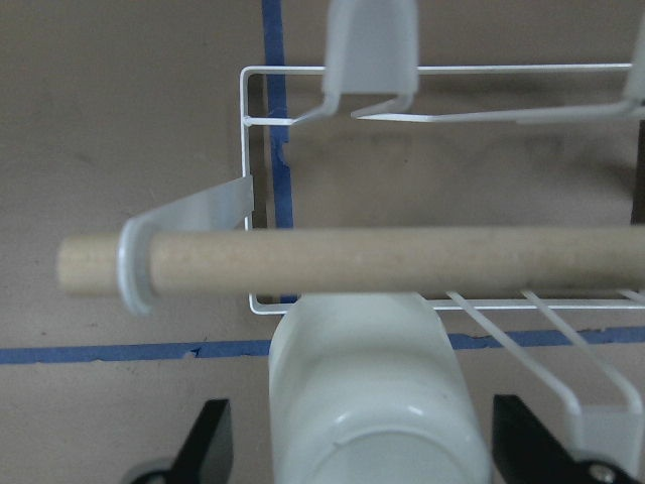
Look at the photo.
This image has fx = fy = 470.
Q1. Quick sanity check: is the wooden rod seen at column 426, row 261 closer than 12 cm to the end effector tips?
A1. yes

